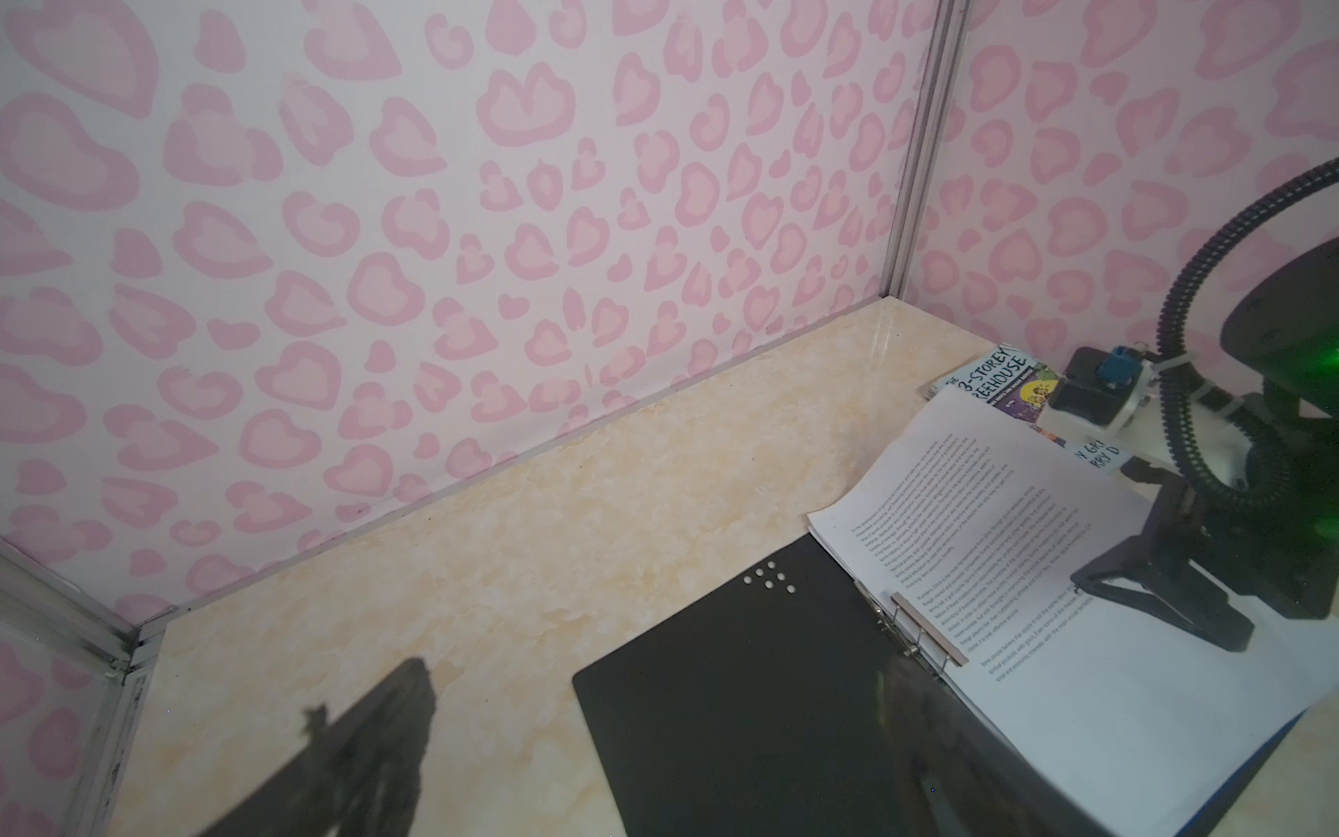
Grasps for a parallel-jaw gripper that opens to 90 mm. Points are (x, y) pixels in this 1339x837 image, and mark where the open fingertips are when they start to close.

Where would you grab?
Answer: [[882, 594], [971, 683]]

